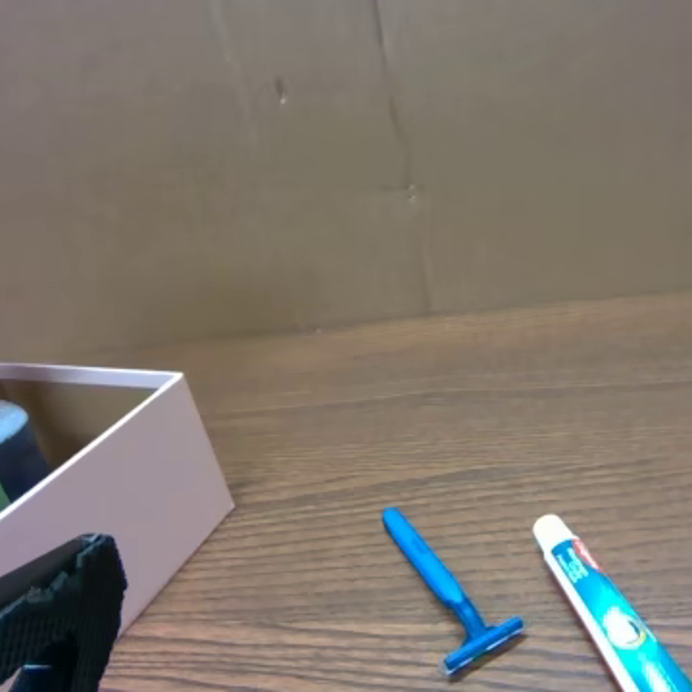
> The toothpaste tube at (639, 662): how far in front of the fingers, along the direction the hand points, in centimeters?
10.3 cm
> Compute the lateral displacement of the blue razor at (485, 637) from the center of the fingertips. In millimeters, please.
right 34 mm
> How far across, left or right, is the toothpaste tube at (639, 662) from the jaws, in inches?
right 3.6 in
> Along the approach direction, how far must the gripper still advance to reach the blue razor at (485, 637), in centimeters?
13.0 cm
